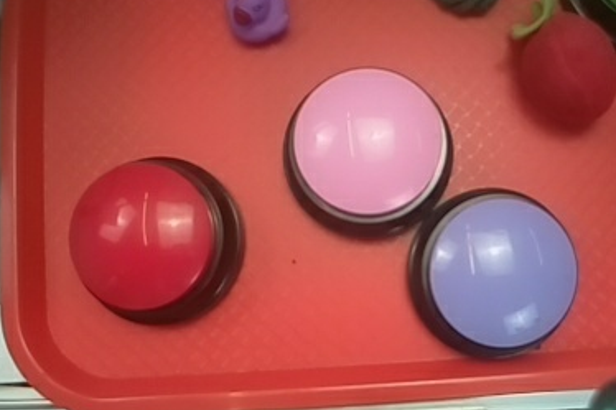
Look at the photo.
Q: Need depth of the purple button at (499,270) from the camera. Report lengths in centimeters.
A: 26.0
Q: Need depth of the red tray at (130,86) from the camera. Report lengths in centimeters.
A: 29.0
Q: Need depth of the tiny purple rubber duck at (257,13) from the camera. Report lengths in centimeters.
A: 27.9
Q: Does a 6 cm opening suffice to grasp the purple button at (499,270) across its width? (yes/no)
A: no
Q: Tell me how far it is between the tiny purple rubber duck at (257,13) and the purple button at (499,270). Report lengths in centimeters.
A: 18.2
